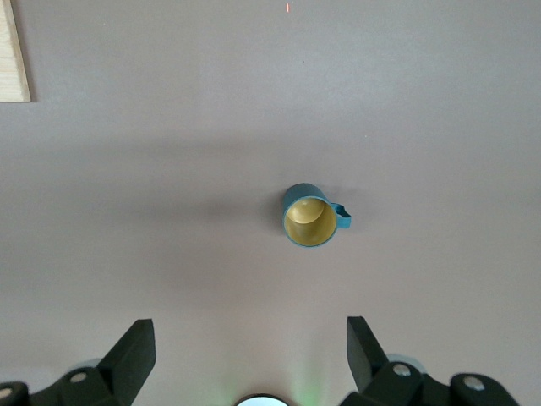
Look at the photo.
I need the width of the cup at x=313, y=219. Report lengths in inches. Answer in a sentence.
The physical width of the cup at x=313, y=219 comes out to 3.6 inches.

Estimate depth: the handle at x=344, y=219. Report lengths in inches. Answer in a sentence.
The image puts the handle at x=344, y=219 at a depth of 19.9 inches.

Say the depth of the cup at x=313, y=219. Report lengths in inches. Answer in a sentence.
In camera coordinates, the cup at x=313, y=219 has a depth of 22.9 inches.

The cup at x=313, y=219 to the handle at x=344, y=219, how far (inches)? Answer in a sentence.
The direct distance between the cup at x=313, y=219 and the handle at x=344, y=219 works out to 3.4 inches.

